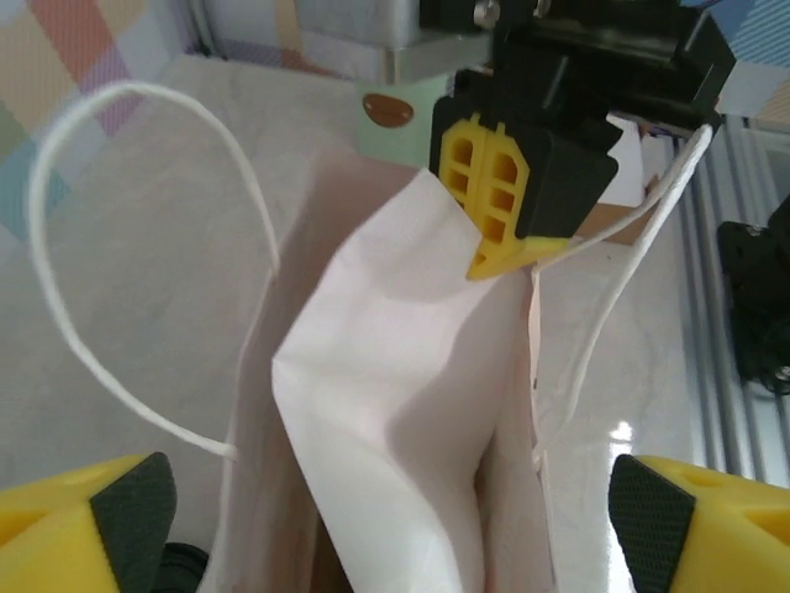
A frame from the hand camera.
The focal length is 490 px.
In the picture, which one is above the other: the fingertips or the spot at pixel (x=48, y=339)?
the spot at pixel (x=48, y=339)
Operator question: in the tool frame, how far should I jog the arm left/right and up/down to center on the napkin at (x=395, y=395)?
right by 0.3 centimetres, then down by 5.9 centimetres
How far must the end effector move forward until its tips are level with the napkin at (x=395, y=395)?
10.4 centimetres
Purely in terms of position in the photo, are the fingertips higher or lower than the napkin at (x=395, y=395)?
lower
